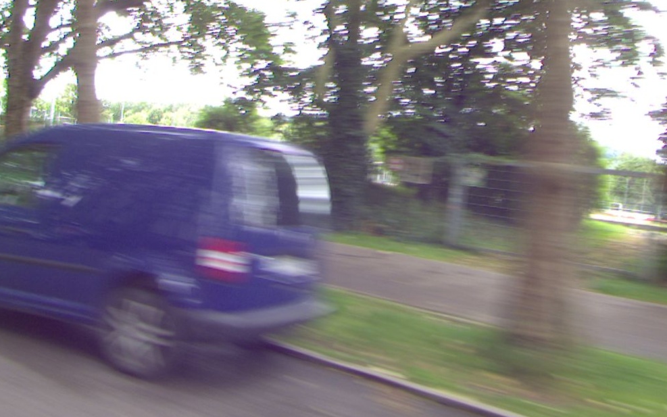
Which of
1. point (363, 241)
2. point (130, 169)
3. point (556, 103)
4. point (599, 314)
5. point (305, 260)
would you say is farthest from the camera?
point (363, 241)

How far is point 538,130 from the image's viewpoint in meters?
6.03

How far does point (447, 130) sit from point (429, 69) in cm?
467

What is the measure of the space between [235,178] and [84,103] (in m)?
6.30

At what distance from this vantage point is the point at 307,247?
219 inches

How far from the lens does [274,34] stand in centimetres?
2688

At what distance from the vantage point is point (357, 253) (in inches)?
514

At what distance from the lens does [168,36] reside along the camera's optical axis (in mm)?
32383

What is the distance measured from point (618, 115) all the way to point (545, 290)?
16051mm

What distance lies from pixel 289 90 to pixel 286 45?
3319mm

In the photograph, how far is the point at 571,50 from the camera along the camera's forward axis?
19.4 ft

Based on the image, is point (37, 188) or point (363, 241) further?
point (363, 241)

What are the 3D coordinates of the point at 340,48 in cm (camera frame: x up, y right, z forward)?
(369, 20, 1595)

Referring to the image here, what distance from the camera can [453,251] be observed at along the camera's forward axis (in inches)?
571

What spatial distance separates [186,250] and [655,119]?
1174 cm

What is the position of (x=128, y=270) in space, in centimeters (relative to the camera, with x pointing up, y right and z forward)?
(-44, -150, 504)

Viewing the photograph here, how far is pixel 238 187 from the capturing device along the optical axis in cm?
487

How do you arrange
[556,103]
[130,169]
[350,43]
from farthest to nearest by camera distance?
[350,43], [556,103], [130,169]

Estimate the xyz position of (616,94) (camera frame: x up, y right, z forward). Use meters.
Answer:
(3.33, 8.58, 19.65)

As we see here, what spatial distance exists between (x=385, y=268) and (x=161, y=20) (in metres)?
21.3

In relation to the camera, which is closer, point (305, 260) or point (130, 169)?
point (130, 169)

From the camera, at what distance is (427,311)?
768 cm

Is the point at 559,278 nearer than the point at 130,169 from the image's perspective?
No
